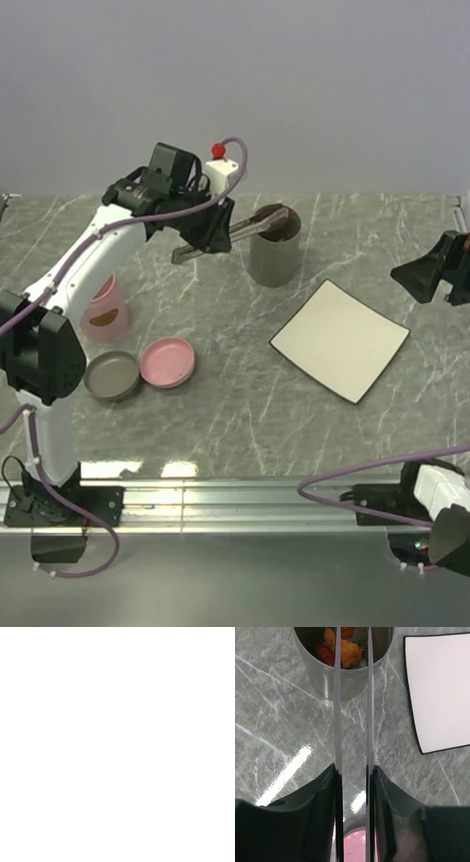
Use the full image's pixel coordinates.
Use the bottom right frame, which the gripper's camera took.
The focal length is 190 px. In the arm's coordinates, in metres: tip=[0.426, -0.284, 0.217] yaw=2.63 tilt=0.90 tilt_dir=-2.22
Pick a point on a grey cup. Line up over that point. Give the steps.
Grey cup: pixel (326, 676)
Spot straight below the gripper: (341, 756)
Gap right in the picture ≈ -0.026 m
Gap up in the picture ≈ 0.095 m
Picture right, in the arm's axes = (cos(yaw), sin(yaw)) = (cos(2.63), sin(2.63)) = (-0.872, 0.490)
Picture up, in the arm's axes = (-sin(yaw), cos(yaw)) = (-0.490, -0.872)
Move = gap right · picture right + gap up · picture up = -0.026 · (-0.872, 0.490) + 0.095 · (-0.490, -0.872) = (-0.024, -0.096) m
Target = tip + move = (0.426, -0.284) + (-0.024, -0.096) = (0.402, -0.380) m
Length of the move = √((-0.024)² + (-0.096)²) = 0.099 m
Lined up already (within 0.02 m)? 0.099 ≥ 0.02, so no
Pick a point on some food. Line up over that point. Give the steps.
Food: pixel (347, 652)
Spot straight below the gripper: (341, 756)
Gap right in the picture ≈ 0.005 m
Gap up in the picture ≈ 0.165 m
Picture right, in the arm's axes = (cos(yaw), sin(yaw)) = (cos(2.63), sin(2.63)) = (-0.872, 0.490)
Picture up, in the arm's axes = (-sin(yaw), cos(yaw)) = (-0.490, -0.872)
Move = gap right · picture right + gap up · picture up = 0.005 · (-0.872, 0.490) + 0.165 · (-0.490, -0.872) = (-0.085, -0.141) m
Target = tip + move = (0.426, -0.284) + (-0.085, -0.141) = (0.341, -0.425) m
Length of the move = √((-0.085)² + (-0.141)²) = 0.165 m
Lined up already (within 0.02 m)? 0.165 ≥ 0.02, so no
